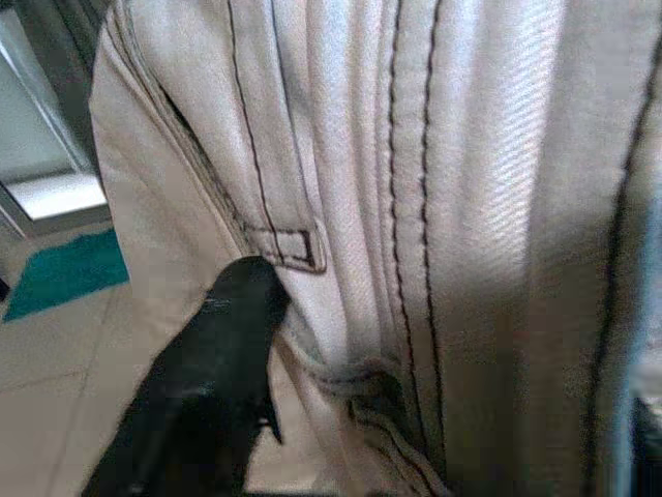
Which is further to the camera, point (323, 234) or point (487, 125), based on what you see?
point (323, 234)

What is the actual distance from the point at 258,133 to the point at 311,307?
0.124 feet

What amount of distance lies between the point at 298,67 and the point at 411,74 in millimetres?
24

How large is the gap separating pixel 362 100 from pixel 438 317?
3.7 cm

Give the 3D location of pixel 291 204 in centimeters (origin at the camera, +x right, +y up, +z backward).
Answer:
(-0.9, 0.9, -8.6)

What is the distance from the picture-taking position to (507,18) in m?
0.056

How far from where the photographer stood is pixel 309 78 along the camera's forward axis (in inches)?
2.89

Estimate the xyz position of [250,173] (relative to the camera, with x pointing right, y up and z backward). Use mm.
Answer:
(-18, 16, -90)

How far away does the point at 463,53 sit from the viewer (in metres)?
0.059

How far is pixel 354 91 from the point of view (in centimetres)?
6.8

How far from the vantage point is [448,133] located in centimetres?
6.1

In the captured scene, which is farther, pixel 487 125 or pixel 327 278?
pixel 327 278

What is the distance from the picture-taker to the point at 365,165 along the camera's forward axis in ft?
0.232

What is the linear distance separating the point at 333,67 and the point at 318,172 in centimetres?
1.8

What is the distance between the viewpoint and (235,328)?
0.229 ft

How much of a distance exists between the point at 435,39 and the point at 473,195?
23mm

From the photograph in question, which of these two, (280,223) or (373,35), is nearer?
(373,35)

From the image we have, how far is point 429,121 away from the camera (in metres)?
0.062

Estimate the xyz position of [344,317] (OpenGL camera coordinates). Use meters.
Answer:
(0.002, -0.015, -0.088)

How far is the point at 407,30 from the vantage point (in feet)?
0.202
